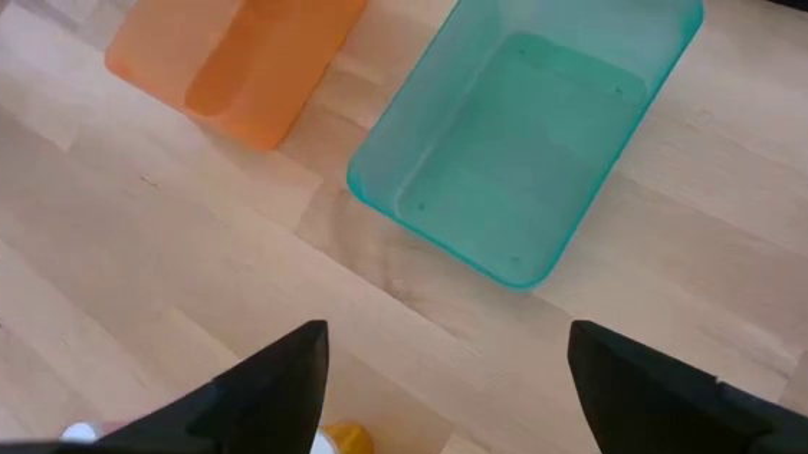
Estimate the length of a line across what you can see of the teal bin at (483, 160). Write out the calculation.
Actual size ≈ 13.9 cm
Edges: (433, 42), (619, 154)
Size in pixels = √((619 − 433)² + (154 − 42)²) = 217 px
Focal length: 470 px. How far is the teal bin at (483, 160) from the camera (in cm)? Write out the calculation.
Depth = focal length × actual size ÷ size in pixels = 470 × 13.9 ÷ 217 = 30.1 cm
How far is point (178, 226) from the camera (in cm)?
37.4
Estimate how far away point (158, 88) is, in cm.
35.2
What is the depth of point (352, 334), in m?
0.318
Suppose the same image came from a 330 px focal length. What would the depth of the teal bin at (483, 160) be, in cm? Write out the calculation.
Depth = focal length × actual size ÷ size in pixels = 330 × 13.9 ÷ 217 = 21.1 cm
